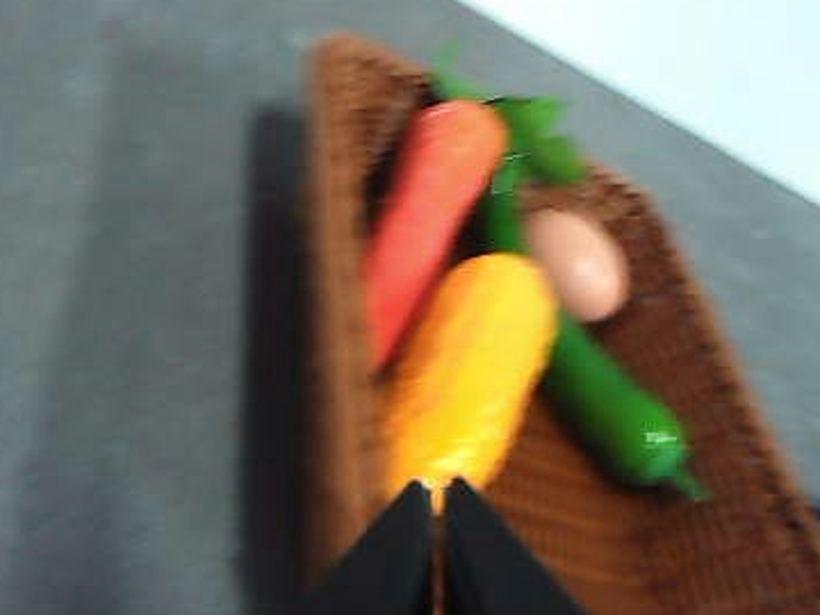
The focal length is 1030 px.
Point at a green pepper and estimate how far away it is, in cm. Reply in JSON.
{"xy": [609, 402], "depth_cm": 39.6}
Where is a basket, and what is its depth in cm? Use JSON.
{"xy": [730, 602], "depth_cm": 36.0}
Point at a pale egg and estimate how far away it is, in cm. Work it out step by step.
Location: (579, 265)
Edge pixels: (549, 210), (615, 312)
Span in the image = √((615 - 549)² + (312 - 210)²) = 121 px
Actual span ≈ 5.5 cm
Distance from the camera = focal length × actual span / span in the image = 1030 × 5.5 / 121 = 46.8 cm
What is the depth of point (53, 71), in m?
0.42
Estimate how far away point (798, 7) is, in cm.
84.0
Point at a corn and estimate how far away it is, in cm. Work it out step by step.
Location: (472, 372)
Edge pixels: (402, 356), (526, 408)
Span in the image = √((526 - 402)² + (408 - 356)²) = 134 px
Actual span ≈ 4.4 cm
Distance from the camera = focal length × actual span / span in the image = 1030 × 4.4 / 134 = 33.8 cm
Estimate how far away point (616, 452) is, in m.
0.39
